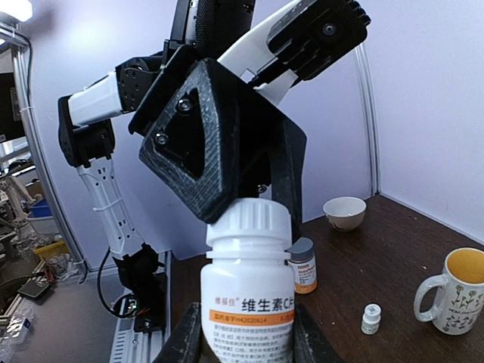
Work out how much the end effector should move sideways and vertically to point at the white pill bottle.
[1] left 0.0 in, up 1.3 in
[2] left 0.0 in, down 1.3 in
1
